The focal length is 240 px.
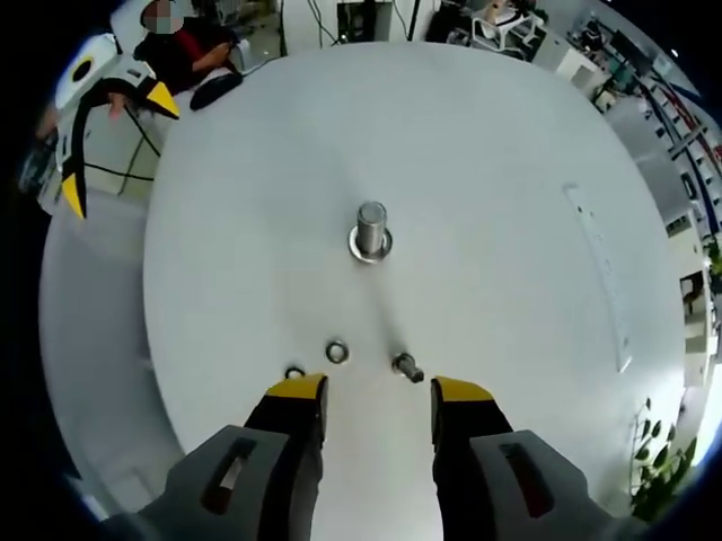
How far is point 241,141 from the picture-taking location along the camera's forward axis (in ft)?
0.793

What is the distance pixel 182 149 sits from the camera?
0.798 ft

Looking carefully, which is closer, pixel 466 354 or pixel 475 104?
pixel 466 354

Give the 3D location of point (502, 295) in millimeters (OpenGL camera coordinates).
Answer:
(127, -19, -204)

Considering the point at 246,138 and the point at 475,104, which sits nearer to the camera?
the point at 246,138

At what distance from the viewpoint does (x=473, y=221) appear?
0.220 m

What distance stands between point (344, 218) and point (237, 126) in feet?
0.741

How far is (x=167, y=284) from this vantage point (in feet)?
0.646

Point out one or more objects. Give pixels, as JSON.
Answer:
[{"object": "small bolt", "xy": [405, 366]}]

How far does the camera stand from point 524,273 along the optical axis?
0.210m

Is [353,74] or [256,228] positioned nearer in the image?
[256,228]

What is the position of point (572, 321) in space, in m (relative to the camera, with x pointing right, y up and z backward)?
(0.234, -0.053, -0.198)

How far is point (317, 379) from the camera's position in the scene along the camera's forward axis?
0.100 metres

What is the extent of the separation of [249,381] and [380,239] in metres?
0.167

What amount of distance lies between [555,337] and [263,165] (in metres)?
0.375

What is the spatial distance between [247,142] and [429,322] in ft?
0.972

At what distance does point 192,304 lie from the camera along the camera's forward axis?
193mm

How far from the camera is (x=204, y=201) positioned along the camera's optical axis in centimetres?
22.0
